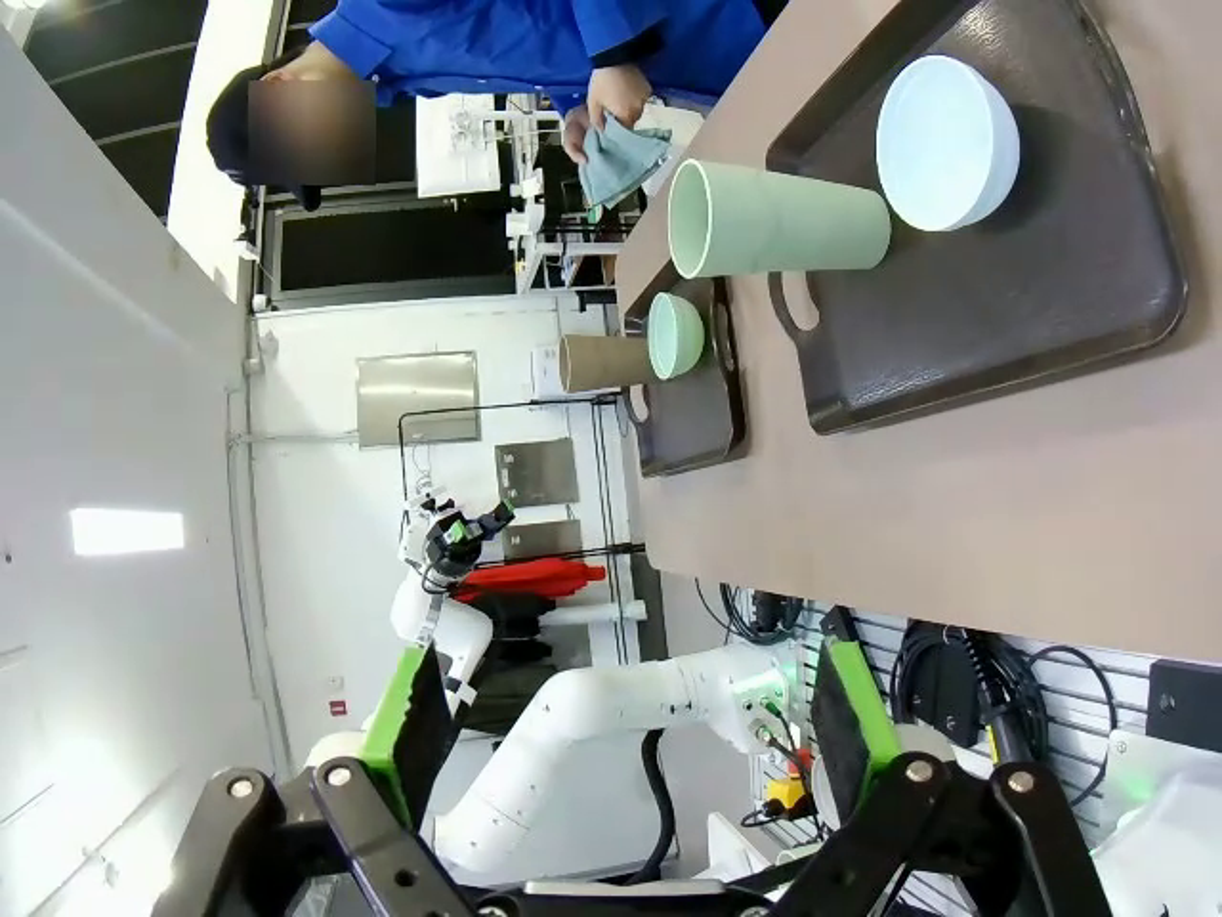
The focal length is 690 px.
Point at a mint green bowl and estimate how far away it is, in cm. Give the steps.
Position in the image: (676, 325)
Opposite edges: (676, 297), (676, 375)
Apparent span = 375 − 297 = 78 px
True span ≈ 9.8 cm
Distance from the camera = focal length × true span ÷ apparent span = 690 × 9.8 ÷ 78 = 86.7 cm
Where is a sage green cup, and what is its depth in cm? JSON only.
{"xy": [739, 220], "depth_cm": 44.4}
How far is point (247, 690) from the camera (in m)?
3.23
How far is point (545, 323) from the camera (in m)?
4.44
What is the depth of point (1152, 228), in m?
0.27
